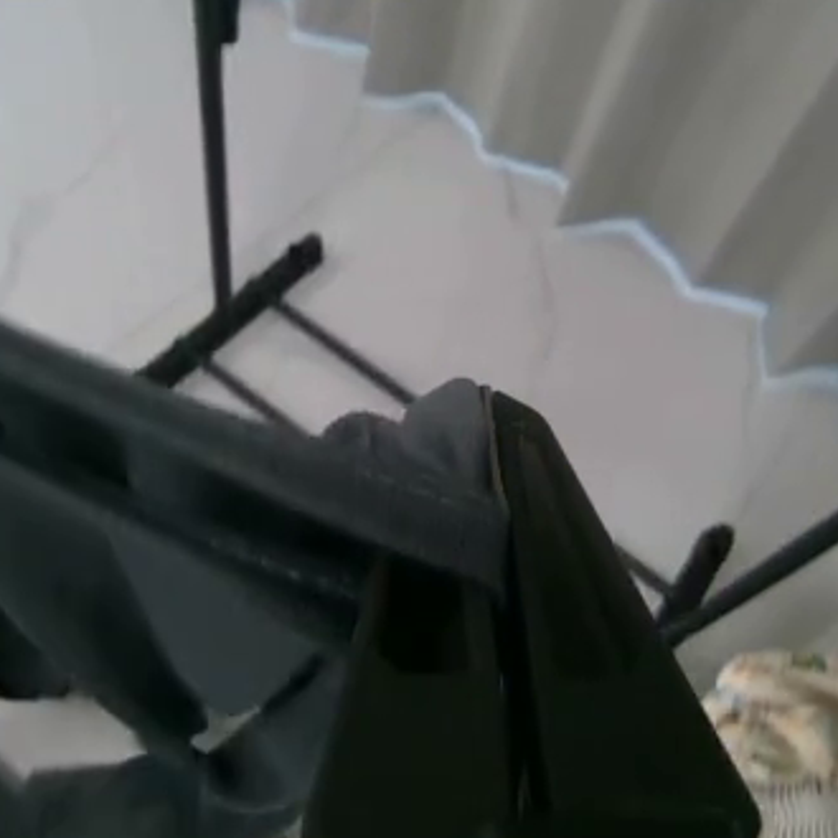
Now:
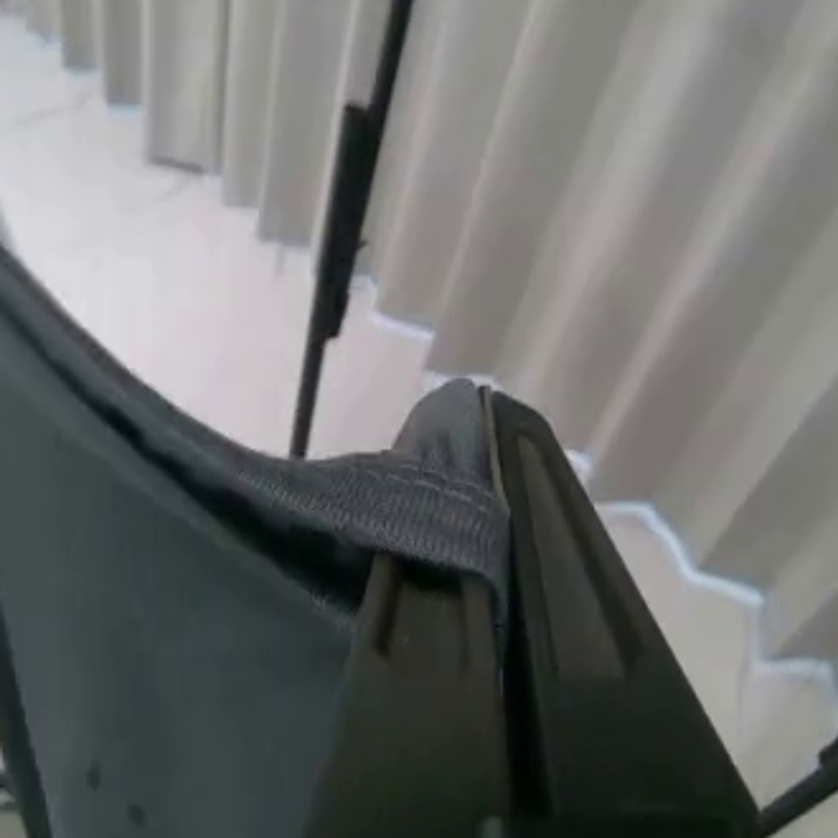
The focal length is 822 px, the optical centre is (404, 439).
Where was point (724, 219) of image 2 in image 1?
out of view
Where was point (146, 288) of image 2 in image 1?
[11, 30]
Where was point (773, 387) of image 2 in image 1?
[783, 49]
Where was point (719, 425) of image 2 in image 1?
[718, 109]
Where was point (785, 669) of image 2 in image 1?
[794, 379]
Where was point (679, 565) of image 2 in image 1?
[675, 281]
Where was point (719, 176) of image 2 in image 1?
out of view
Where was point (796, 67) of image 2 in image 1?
out of view
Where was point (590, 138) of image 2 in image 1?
out of view
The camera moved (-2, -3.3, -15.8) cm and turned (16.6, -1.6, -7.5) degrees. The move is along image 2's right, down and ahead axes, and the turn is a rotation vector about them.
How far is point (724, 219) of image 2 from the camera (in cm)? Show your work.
Same point in image 1: out of view, so can't triangulate
Depth: about 118.5 cm
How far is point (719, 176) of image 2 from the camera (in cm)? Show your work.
Same point in image 1: out of view, so can't triangulate
Depth: about 118.0 cm
